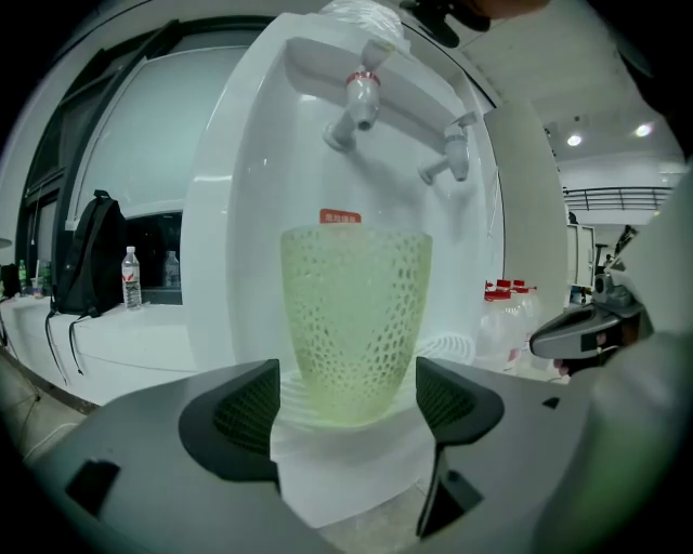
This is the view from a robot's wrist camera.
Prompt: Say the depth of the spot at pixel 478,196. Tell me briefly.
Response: It's about 0.171 m away.

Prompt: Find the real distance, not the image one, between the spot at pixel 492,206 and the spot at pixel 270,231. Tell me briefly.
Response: They're about 1.365 m apart.

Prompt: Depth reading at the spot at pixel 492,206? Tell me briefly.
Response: Around 0.854 m.

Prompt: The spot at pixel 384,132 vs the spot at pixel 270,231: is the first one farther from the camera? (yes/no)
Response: yes

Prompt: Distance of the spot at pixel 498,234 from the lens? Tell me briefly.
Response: Estimated at 0.847 m.

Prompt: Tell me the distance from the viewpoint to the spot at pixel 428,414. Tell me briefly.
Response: 0.061 m or so.

